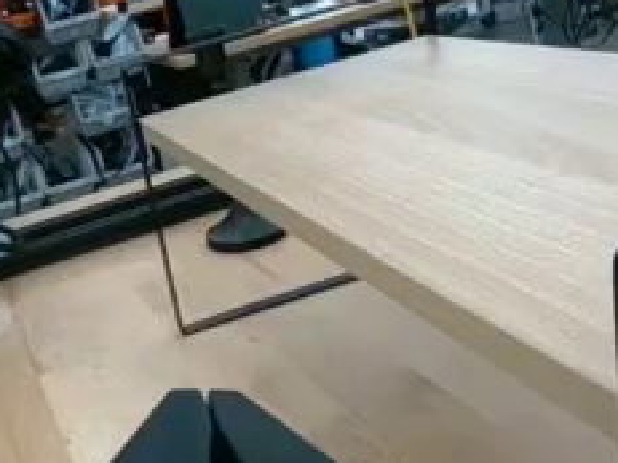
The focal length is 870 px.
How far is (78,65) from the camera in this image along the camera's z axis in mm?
2429

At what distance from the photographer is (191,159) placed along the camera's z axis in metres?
0.429

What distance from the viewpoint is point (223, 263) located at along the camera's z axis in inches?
26.91

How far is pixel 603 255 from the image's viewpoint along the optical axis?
238 mm

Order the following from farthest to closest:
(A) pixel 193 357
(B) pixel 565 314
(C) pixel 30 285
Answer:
(C) pixel 30 285
(A) pixel 193 357
(B) pixel 565 314

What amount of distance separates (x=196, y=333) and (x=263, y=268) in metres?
0.104

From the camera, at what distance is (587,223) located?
0.261m

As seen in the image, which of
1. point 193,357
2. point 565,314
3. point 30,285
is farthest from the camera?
point 30,285

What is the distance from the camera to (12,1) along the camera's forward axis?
2.357 metres

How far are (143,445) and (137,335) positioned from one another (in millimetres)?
506

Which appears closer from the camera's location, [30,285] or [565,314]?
[565,314]

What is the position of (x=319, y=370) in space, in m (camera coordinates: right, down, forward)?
(0.003, 0.079, 0.501)

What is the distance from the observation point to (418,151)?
35.3 cm

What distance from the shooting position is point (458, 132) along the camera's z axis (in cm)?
36.6

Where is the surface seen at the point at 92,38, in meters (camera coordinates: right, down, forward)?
(-0.620, -0.550, 2.424)

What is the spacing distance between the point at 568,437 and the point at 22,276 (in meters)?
0.481

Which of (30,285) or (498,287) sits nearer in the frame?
(498,287)

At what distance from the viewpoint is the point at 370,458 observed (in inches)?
16.36

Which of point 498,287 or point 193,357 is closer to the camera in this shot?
point 498,287

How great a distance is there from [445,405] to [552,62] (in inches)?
6.77

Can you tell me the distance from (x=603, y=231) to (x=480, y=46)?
282 mm

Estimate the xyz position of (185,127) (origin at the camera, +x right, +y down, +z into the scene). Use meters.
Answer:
(-0.069, -0.057, 0.477)

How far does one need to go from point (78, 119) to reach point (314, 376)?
2.147 m
